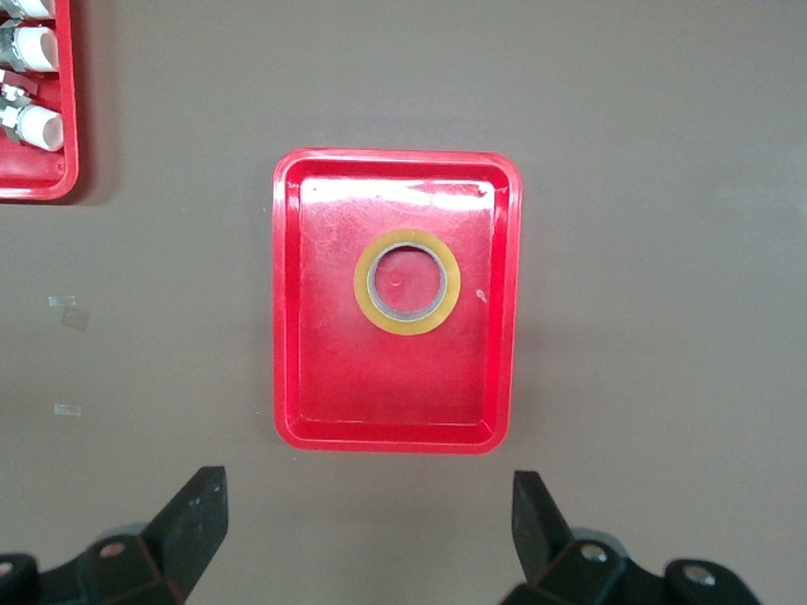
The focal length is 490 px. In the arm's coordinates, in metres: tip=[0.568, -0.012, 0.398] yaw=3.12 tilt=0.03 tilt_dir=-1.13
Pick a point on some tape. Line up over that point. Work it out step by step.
Tape: pixel (416, 322)
Going straight down, the gripper lands at: (397, 331)
Gap right in the image ≈ 0.020 m
Gap up in the image ≈ 0.009 m
Image right, in the arm's axes = (cos(yaw), sin(yaw)) = (cos(3.12), sin(3.12)) = (-1.000, 0.022)
Image up, in the arm's axes = (-sin(yaw), cos(yaw)) = (-0.022, -1.000)
Move = gap right × image right + gap up × image up = 0.020 × (-1.000, 0.022) + 0.009 × (-0.022, -1.000) = (-0.020, -0.009) m
Target = tip + move = (0.568, -0.012) + (-0.020, -0.009) = (0.548, -0.021) m
Length of the move = √((-0.020)² + (-0.009)²) = 0.022 m
Lined up to begin with (within 0.02 m)? 0.022 ≥ 0.02, so no
